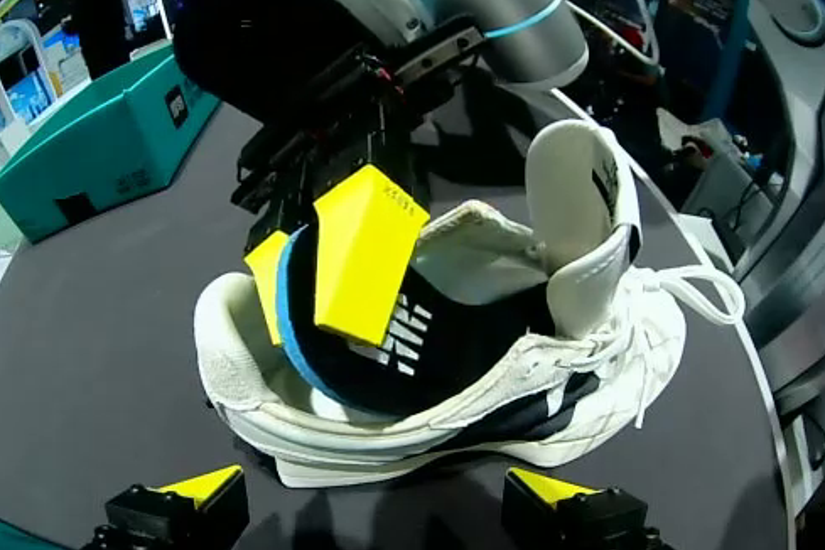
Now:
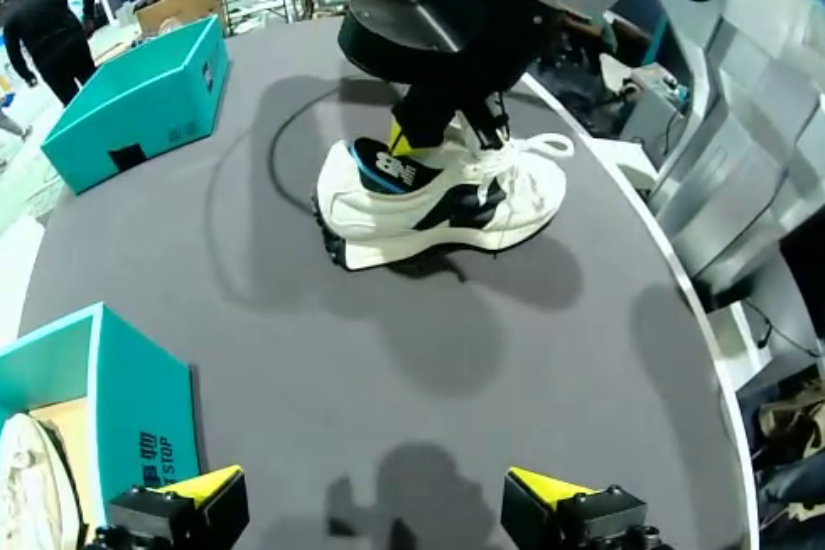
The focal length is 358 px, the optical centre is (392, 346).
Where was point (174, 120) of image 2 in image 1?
[121, 168]
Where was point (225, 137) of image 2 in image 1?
[184, 192]
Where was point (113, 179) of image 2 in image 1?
[65, 232]
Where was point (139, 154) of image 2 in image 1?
[88, 205]
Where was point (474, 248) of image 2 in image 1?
[518, 455]
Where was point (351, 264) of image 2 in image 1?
[290, 480]
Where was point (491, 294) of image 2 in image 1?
hidden
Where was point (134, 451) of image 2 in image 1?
out of view
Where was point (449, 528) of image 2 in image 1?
out of view
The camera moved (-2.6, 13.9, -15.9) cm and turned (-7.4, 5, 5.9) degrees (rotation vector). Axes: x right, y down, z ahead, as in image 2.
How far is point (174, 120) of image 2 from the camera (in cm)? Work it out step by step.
Same point in image 1: (121, 168)
Lens distortion: too large to triangulate
Depth ≈ 39.4 cm
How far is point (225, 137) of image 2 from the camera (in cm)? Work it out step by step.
Same point in image 1: (184, 192)
Lens distortion: too large to triangulate
Depth ≈ 44.8 cm
